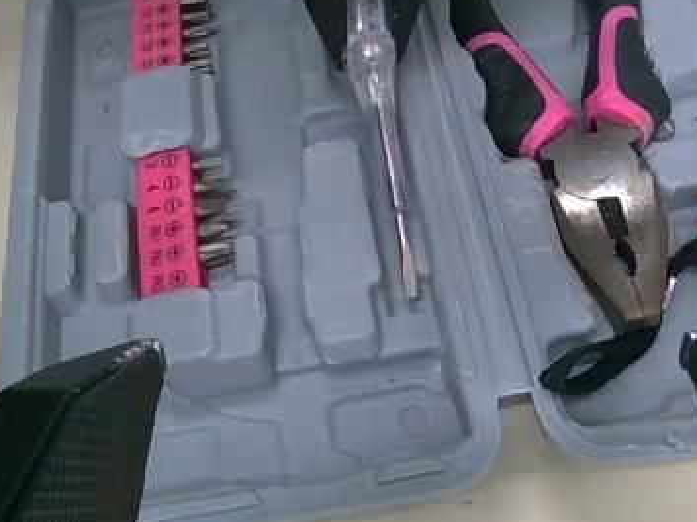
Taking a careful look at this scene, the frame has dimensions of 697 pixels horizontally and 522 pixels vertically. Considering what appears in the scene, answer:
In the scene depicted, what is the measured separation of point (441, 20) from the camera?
0.760 feet

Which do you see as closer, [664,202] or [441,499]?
[441,499]

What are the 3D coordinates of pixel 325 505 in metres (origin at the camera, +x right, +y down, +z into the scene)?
(-0.005, 0.054, 0.167)

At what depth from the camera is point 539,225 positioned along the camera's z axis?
0.645 ft

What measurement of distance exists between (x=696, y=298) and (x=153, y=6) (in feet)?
0.601

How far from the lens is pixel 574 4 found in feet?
0.784

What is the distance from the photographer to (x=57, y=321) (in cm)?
20.4

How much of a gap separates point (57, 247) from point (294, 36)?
3.84 inches

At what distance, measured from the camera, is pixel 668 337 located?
0.186 meters

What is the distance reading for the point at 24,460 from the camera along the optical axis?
64 mm

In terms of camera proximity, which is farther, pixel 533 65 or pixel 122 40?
pixel 122 40

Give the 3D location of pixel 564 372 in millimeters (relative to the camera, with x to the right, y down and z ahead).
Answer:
(48, 25, 173)

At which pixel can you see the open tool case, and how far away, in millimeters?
[306, 425], 190 millimeters

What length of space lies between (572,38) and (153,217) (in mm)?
134

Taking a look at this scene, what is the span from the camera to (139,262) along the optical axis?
0.672 ft

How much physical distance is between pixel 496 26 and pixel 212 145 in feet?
0.296

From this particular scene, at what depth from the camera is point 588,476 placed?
0.178m

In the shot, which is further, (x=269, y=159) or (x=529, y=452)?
(x=269, y=159)
